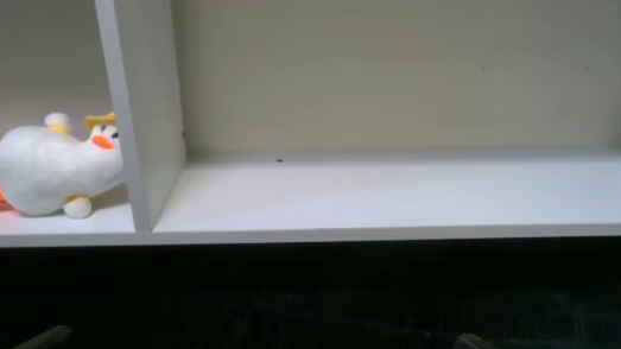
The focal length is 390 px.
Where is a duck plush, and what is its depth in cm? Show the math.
Position in the image: (56, 170)
Edge pixels: (28, 126), (29, 215)
Size in pixels = sqrt((29 - 28)**2 + (215 - 126)**2) = 89 px
Physical size ~ 7.5 cm
Depth = focal length * physical size / size in pixels = 390 * 7.5 / 89 = 32.9 cm
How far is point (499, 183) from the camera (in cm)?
38.5
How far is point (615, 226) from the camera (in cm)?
31.7
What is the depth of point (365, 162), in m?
0.439
